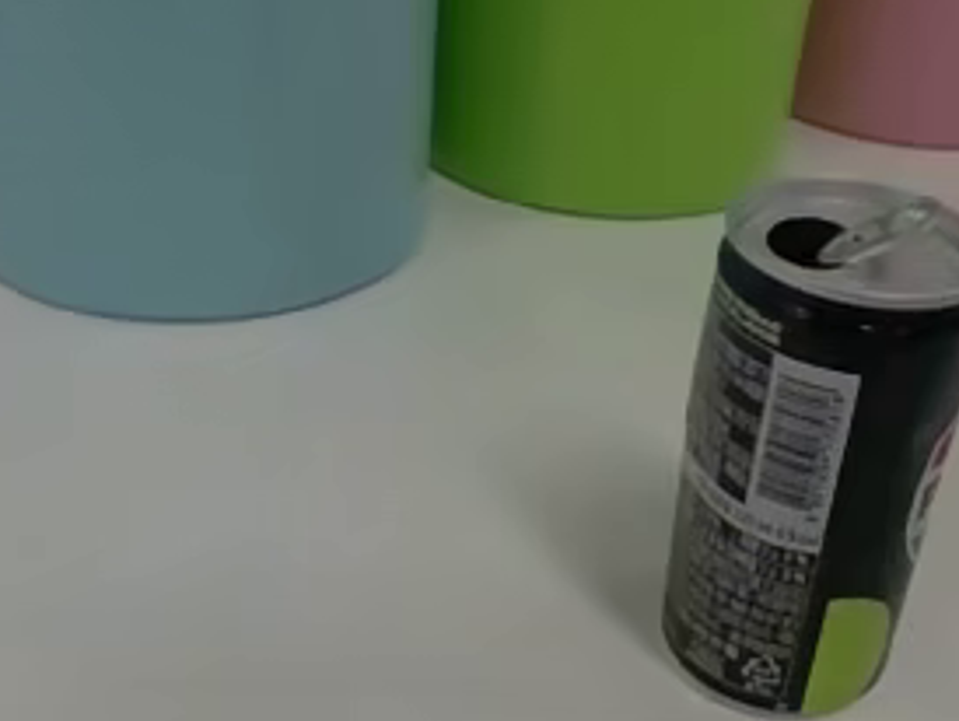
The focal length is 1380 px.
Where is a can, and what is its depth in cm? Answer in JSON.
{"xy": [834, 365], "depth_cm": 24.8}
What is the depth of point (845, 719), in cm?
29.6
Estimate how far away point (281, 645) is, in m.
0.302
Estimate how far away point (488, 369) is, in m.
0.410
